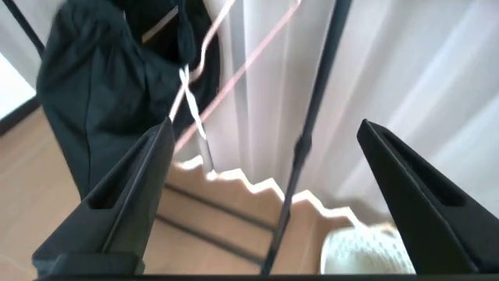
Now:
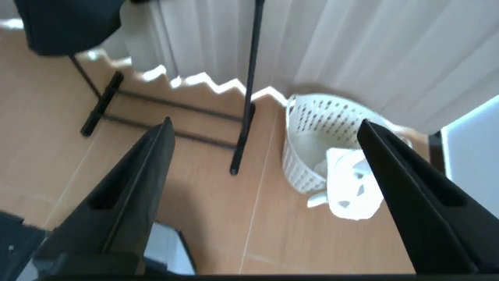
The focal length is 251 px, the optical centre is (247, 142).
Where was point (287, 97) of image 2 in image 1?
[326, 207]
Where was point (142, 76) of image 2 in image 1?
[180, 165]
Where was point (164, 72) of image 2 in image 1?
[201, 163]
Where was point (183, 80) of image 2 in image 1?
[218, 174]
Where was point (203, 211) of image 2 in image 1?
out of view
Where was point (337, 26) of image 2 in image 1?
hidden
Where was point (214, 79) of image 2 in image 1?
[248, 177]
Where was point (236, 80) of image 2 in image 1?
[272, 179]
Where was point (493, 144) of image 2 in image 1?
out of view
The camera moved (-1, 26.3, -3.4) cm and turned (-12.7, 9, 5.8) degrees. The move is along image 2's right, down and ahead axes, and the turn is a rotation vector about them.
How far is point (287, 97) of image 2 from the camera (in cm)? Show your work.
Same point in image 1: (326, 207)
Lens distortion: small
With the camera's turn undone = (326, 207) rotated by (12.7, -9, -5.8) degrees = (286, 143)
Disparity in y = 143 − 97 = 46 px
Pixels from centre = 143 − 142 = 1 px
Depth = (focal length × move down − pixels from centre × move ahead) ÷ disparity = (251 × 26.3 − 1 × (-3.4)) ÷ 46 = (6601.3 − (-3.4)) ÷ 46 = 6604.7 ÷ 46 = 143.6 cm
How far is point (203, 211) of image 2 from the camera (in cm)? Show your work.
Same point in image 1: out of view, so can't triangulate
Depth ≈ 113.7 cm
